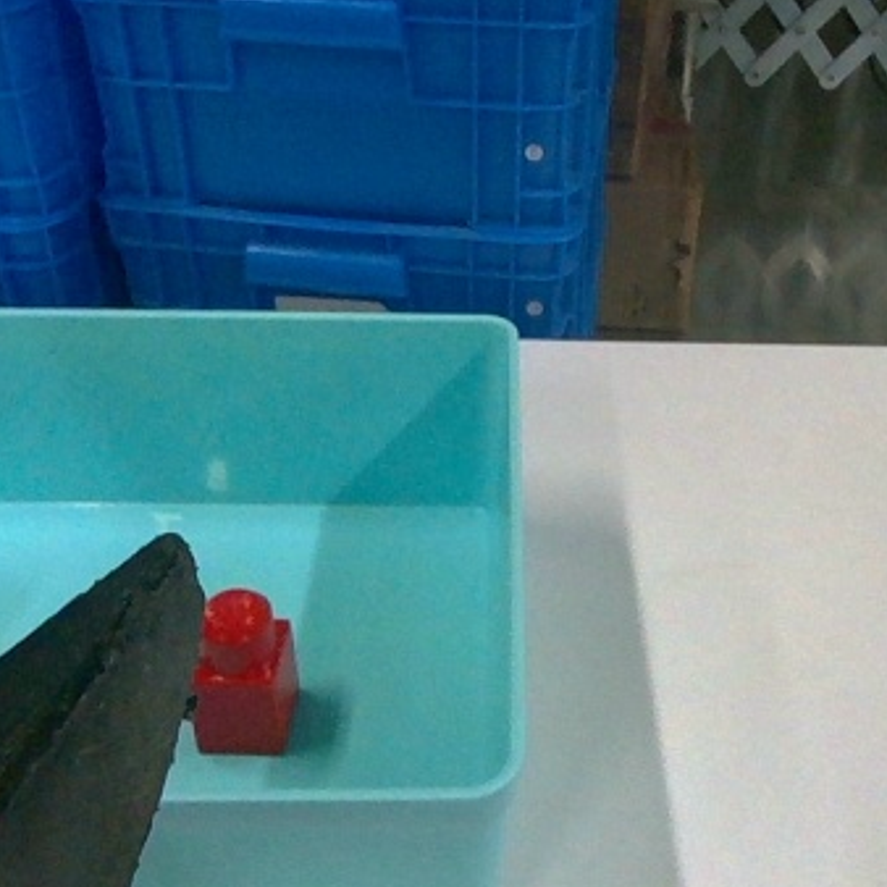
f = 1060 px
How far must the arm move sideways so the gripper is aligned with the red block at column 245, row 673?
10.6 centimetres to the left.

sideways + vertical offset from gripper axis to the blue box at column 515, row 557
1.6 centimetres to the left; 14.2 centimetres down.

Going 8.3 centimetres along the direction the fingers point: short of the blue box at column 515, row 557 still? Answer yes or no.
Yes.

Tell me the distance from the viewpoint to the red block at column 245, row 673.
Approx. 34.8 centimetres.

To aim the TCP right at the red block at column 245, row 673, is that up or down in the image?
Down.

